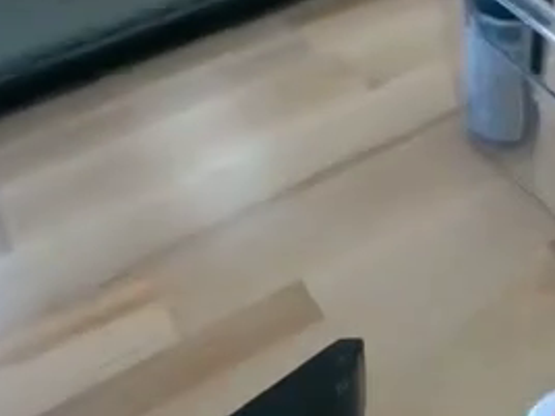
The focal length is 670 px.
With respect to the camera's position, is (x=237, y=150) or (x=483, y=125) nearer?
(x=483, y=125)

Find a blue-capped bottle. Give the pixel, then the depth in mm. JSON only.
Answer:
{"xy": [504, 1], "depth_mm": 223}

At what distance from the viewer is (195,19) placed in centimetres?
41.4

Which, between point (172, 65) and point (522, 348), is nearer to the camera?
point (522, 348)

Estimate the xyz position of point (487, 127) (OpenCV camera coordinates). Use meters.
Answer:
(0.093, -0.037, 0.291)

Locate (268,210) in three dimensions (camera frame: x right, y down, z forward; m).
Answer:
(-0.003, 0.001, 0.314)

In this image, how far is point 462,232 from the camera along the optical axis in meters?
0.281

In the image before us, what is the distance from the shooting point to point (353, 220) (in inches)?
11.78

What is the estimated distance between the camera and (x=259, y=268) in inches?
11.55

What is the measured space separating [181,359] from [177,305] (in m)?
0.026

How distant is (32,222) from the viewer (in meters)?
0.341

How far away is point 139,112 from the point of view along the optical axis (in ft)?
1.246

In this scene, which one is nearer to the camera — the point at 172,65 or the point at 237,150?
the point at 237,150

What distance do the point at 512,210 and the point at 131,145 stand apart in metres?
0.193

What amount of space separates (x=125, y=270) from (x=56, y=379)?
5.3 centimetres

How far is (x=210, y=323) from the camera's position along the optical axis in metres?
0.281

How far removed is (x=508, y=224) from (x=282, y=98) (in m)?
0.143

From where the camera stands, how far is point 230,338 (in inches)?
10.77
